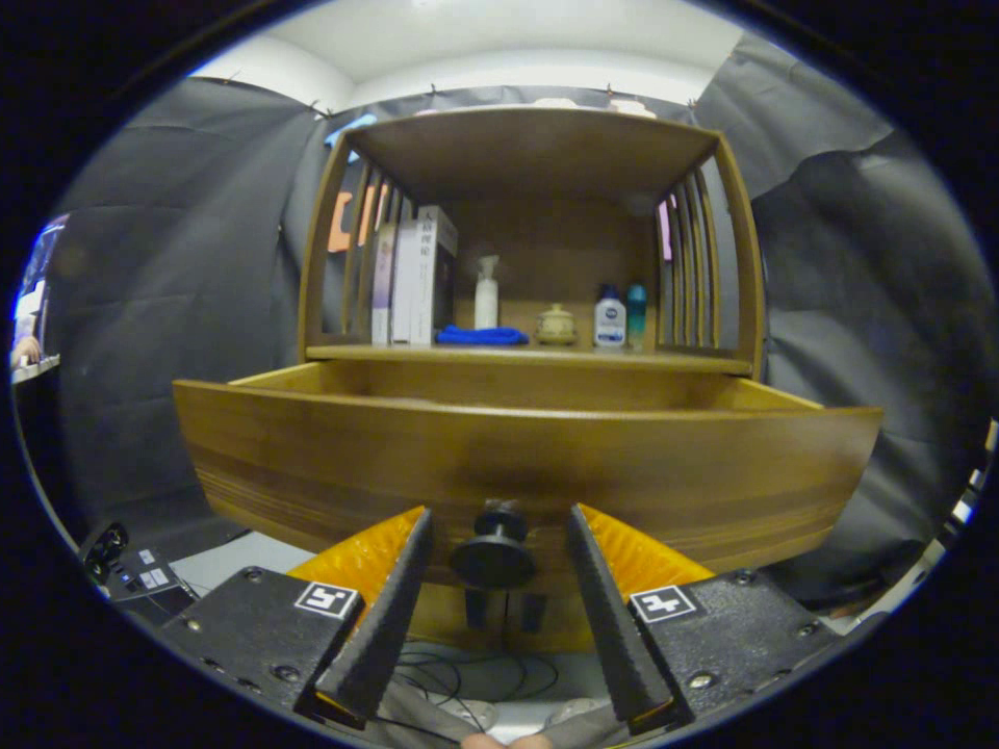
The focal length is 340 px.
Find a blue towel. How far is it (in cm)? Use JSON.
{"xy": [495, 336], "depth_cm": 53.7}
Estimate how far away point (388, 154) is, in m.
0.397
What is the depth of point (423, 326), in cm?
52.0
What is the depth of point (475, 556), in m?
0.119
